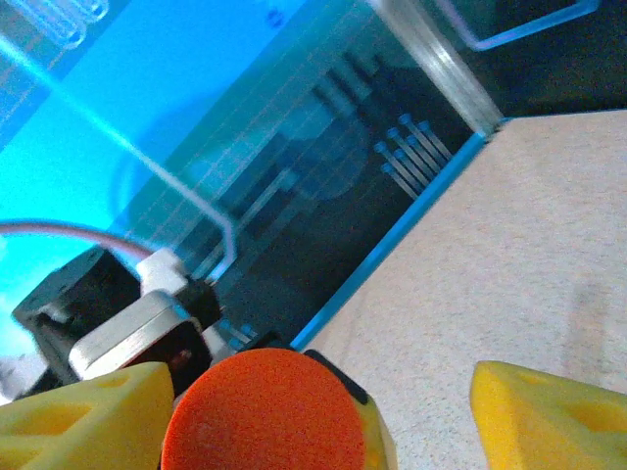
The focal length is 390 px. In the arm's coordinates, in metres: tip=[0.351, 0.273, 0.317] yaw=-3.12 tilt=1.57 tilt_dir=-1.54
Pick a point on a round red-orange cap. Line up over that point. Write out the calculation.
Round red-orange cap: pixel (268, 408)
Going straight down, the gripper lands at: (355, 408)
Gap right in the image ≈ -0.017 m
Gap up in the image ≈ -0.001 m
Image right, in the arm's axes = (cos(yaw), sin(yaw)) = (cos(-3.12), sin(-3.12)) = (-1.000, -0.022)
Image up, in the arm's axes = (-sin(yaw), cos(yaw)) = (0.022, -1.000)
Move = gap right × image right + gap up × image up = -0.017 × (-1.000, -0.022) + (-0.001) × (0.022, -1.000) = (0.017, 0.001) m
Target = tip + move = (0.351, 0.273) + (0.017, 0.001) = (0.368, 0.274) m
Distance to move = √(0.017² + 0.001²) = 0.017 m
Lined up before the move (within 0.02 m)? 0.017 < 0.02, so yes
